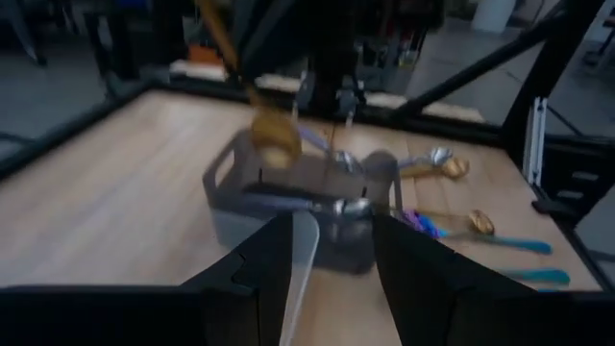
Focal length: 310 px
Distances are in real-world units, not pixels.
### dist the spot at pixel (536, 316) to the spot at pixel (243, 186)? No need to be exact. Tell me briefly.
Straight line: 39 cm.

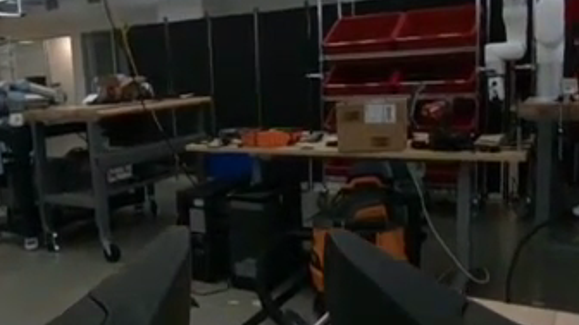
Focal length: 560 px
### dist the spot at pixel (416, 136) to the spot at pixel (176, 150)? No need to be exact. Tell me briefly.
Straight line: 181 cm.

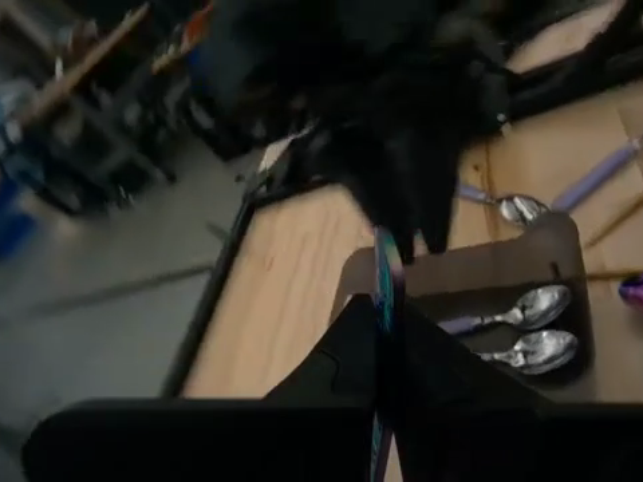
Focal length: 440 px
### dist the spot at pixel (640, 352) to the spot at pixel (70, 141)? No need to be exact. Tell me briefly.
Straight line: 403 cm.

